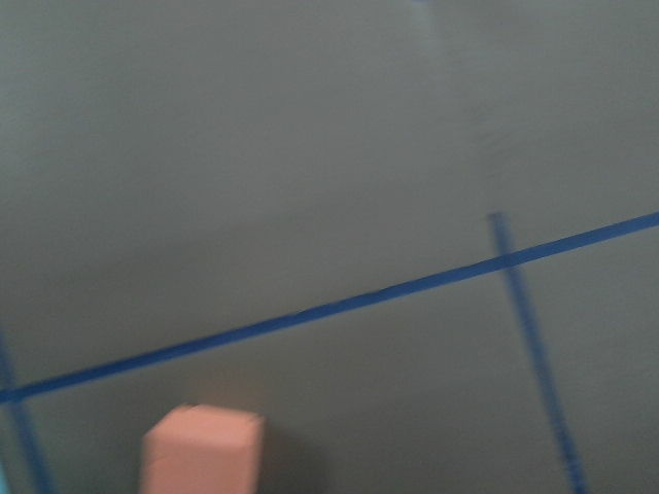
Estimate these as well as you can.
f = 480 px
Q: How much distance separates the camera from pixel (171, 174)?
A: 361mm.
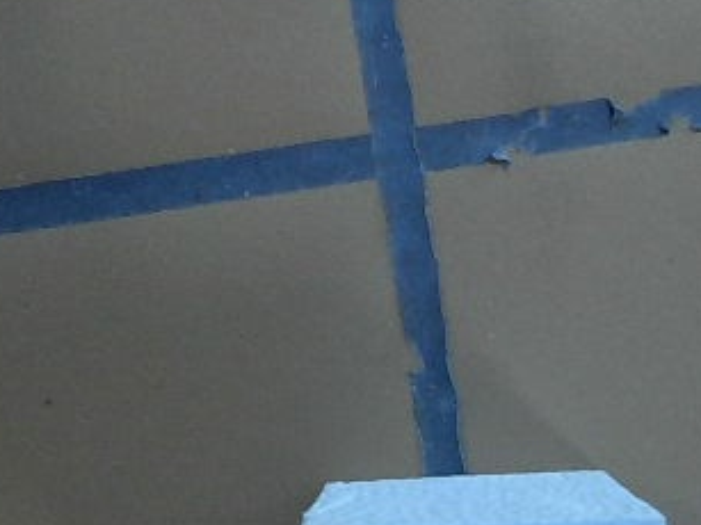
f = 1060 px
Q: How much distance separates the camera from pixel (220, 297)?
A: 230mm.
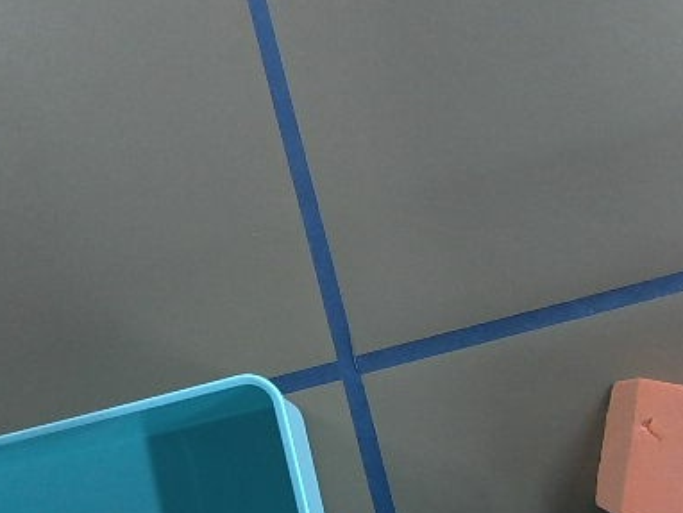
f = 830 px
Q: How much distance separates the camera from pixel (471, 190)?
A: 432mm.
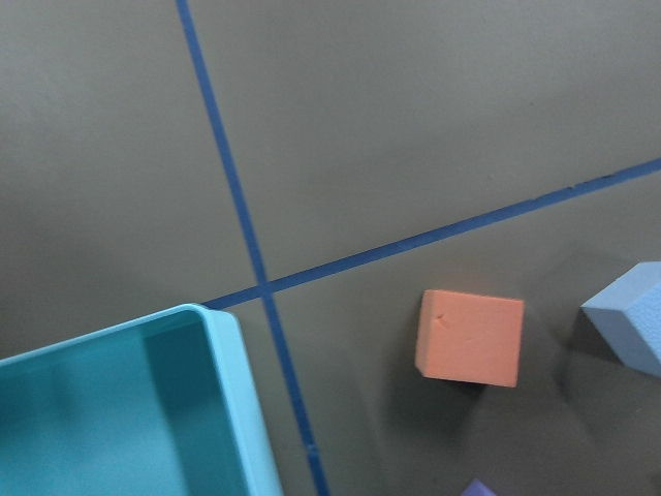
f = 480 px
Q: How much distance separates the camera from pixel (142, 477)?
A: 391mm.
